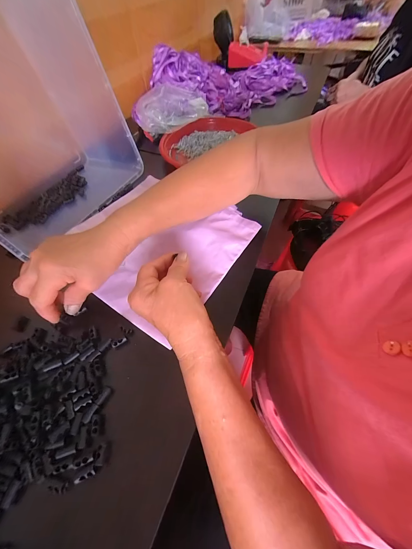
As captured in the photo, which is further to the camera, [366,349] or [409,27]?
[409,27]

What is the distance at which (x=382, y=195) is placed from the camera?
0.655 feet

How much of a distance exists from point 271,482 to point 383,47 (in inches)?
52.54

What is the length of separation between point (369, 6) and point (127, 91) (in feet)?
6.200

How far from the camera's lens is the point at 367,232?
0.691 ft

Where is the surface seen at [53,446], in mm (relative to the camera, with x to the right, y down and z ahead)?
(-147, 166, 205)

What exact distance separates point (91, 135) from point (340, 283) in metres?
0.553

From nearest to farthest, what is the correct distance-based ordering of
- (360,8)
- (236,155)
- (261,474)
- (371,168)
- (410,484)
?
1. (410,484)
2. (261,474)
3. (371,168)
4. (236,155)
5. (360,8)

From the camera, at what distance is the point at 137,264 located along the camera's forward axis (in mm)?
330

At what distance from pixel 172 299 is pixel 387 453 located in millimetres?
198

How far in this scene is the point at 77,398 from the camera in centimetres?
22.7

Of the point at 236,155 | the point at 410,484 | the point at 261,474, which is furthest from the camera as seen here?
the point at 236,155

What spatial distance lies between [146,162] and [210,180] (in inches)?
11.98

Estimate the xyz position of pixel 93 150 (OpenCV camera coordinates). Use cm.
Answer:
(-25.5, -28.1, 48.2)

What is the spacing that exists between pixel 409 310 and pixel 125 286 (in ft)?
1.028

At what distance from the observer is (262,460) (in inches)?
7.02

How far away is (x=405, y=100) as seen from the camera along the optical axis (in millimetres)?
169

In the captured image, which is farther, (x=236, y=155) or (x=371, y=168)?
(x=236, y=155)

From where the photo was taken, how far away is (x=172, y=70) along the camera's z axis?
0.640 m

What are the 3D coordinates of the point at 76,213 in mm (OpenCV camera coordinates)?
(-245, -117, 402)

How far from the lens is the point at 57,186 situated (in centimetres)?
43.5

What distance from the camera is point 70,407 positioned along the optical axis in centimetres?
22.3

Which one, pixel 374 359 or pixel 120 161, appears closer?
pixel 374 359
